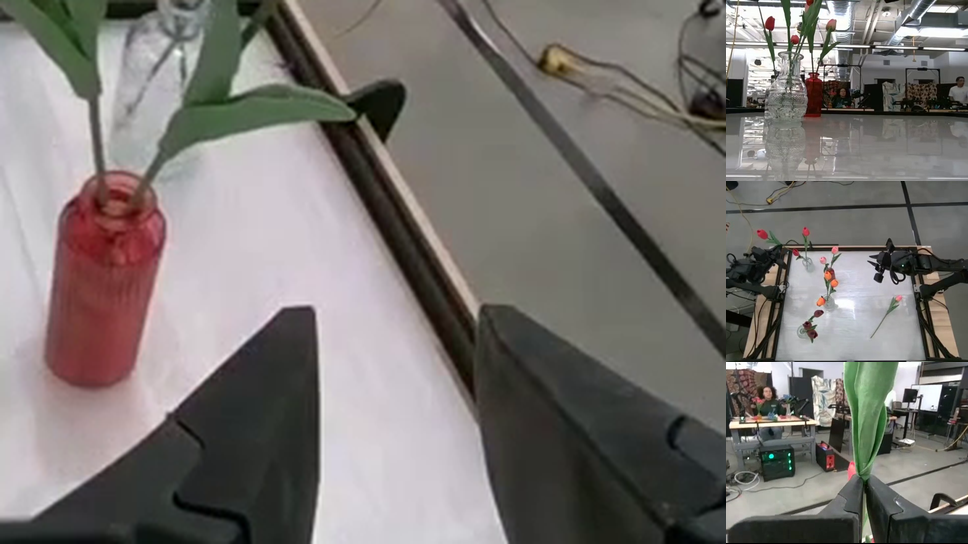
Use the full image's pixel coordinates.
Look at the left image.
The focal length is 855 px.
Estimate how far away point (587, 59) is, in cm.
260.1
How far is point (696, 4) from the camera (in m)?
3.06
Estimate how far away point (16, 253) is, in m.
0.53
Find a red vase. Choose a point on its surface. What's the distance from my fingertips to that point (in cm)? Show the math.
Where the fingertips would meet: pixel (401, 347), depth ~ 10.9 cm
Red vase: pixel (104, 279), depth ~ 40.7 cm
Forward = object depth - fingertip depth = 40.7 - 10.9 = 29.8 cm
Right of the fingertips ~ -11.3 cm
Down from the fingertips ~ 1.9 cm
Total distance = sqrt(forward**2 + right**2 + down**2) = sqrt(29.8**2 + (-11.3)**2 + 1.9**2) = 31.9 cm
